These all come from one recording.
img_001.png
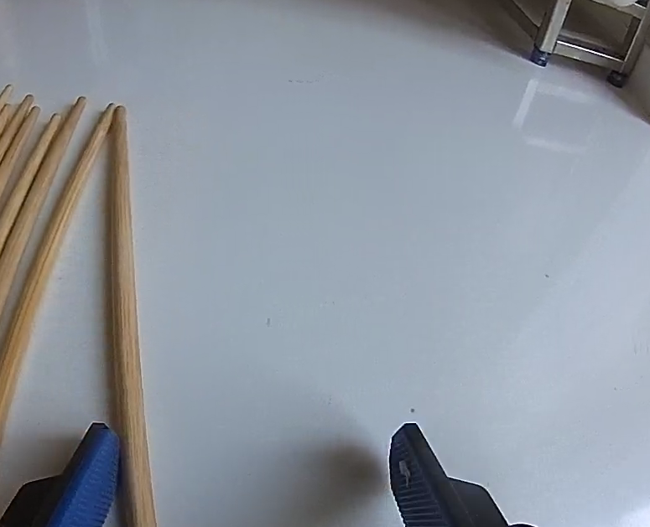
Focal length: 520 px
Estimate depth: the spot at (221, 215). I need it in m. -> 0.172
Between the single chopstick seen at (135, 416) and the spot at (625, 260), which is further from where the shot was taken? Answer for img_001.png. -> spot at (625, 260)
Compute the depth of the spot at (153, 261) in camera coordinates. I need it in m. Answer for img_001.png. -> 0.155
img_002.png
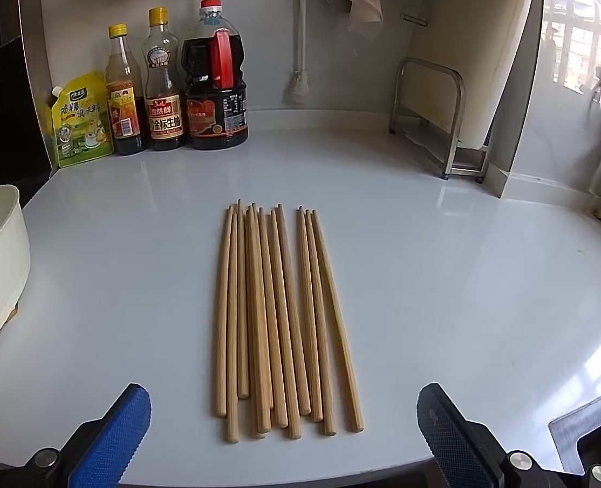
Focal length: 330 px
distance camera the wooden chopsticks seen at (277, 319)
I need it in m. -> 0.234
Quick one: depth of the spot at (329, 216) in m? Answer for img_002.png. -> 0.358
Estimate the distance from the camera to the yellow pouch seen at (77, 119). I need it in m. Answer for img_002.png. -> 0.501
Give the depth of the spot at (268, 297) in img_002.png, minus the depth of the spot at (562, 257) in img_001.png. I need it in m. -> 0.064
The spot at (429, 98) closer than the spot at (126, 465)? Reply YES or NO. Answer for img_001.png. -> NO
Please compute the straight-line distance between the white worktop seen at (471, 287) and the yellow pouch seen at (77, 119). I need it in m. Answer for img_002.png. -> 0.681
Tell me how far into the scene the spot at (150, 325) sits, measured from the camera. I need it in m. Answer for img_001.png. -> 0.140
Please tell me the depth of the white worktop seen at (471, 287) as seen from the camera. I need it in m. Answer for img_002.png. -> 0.279
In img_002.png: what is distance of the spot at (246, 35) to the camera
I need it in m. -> 0.510
